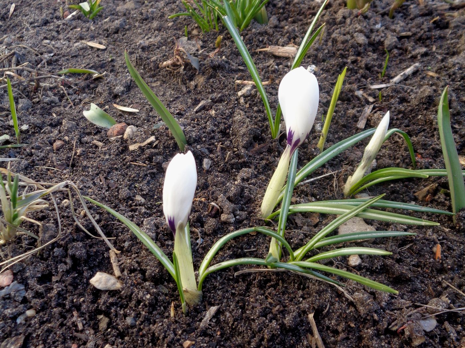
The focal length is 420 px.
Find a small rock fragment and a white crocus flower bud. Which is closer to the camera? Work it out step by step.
Small rock fragment: pixel (105, 281), depth ~ 27.5 cm
White crocus flower bud: pixel (180, 216), depth ~ 23.7 cm
Depths: 23.7 < 27.5
Closer: white crocus flower bud
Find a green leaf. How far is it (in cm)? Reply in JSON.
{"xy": [362, 214], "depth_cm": 28.5}
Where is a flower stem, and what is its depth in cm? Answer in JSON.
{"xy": [186, 265], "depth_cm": 25.5}
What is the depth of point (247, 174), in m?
0.35
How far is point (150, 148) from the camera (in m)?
0.37
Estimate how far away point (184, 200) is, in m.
0.23
